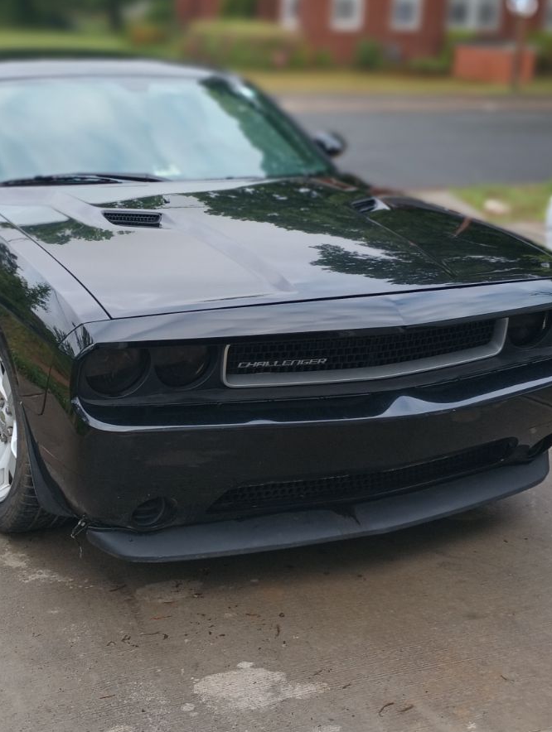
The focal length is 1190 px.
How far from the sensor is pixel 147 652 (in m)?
3.33

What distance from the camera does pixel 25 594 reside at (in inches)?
142

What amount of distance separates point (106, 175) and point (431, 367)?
5.52 ft

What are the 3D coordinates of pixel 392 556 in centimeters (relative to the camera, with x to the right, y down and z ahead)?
(38, 62, 396)

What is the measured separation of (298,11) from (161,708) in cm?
3383

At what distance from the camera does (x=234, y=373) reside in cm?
331

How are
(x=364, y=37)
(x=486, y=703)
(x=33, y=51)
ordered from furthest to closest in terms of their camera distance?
(x=364, y=37), (x=33, y=51), (x=486, y=703)

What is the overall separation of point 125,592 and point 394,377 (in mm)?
1052

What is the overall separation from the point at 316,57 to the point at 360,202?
98.9 ft

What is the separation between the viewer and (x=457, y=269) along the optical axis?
12.4 feet

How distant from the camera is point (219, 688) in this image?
3.18 meters

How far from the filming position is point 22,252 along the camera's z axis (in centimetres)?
369

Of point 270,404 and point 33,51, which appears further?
point 33,51

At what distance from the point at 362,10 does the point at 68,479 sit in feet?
110

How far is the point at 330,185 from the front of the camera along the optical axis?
481 cm

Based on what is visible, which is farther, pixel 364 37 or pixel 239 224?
pixel 364 37

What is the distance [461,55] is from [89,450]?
104 ft

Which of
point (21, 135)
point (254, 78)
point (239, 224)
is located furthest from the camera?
point (254, 78)

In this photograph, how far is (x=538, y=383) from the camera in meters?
3.79

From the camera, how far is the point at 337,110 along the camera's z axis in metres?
22.3

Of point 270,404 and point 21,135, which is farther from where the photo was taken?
point 21,135

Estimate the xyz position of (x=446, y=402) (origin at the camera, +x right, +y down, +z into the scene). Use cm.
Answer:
(50, 10, 356)

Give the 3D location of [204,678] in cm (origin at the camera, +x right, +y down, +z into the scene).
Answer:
(-19, 83, 322)
